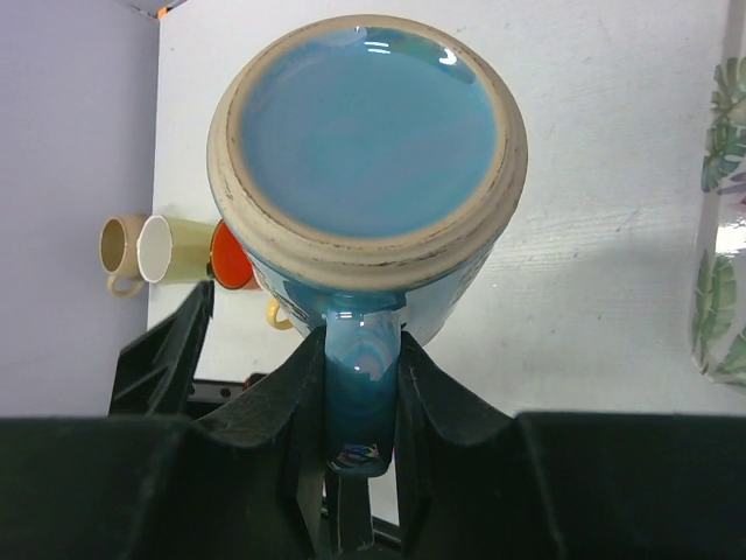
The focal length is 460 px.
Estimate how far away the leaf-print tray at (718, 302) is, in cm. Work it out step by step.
Physical span ≈ 21.9 cm
Opposite edges: (718, 64), (718, 382)
Span in the image = 382 - 64 = 318 px
Distance = focal length × physical span / span in the image = 460 × 21.9 / 318 = 31.7 cm
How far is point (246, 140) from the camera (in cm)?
11.4
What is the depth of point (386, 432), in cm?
11.3
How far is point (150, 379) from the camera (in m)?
0.209
